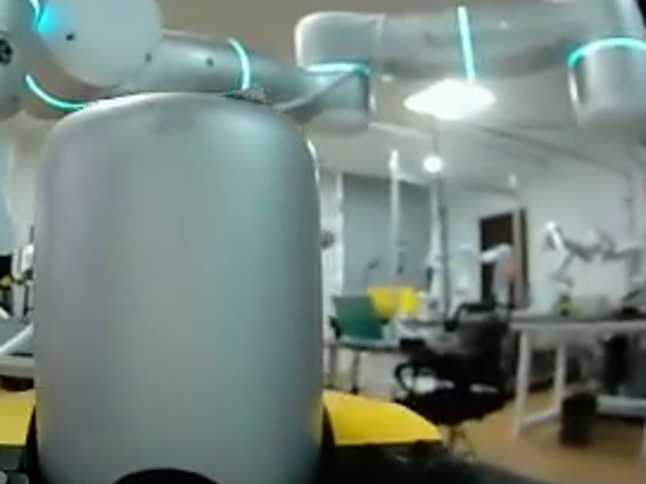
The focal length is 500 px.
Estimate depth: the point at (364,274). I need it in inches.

233.4

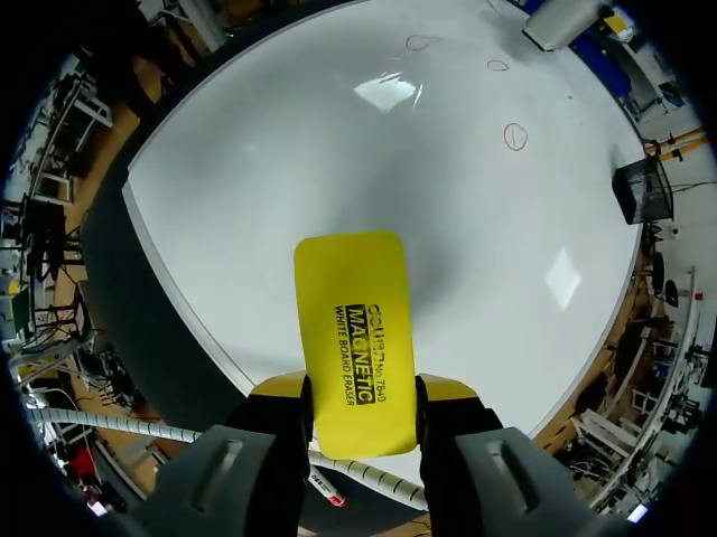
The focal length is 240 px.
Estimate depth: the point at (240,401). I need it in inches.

6.7

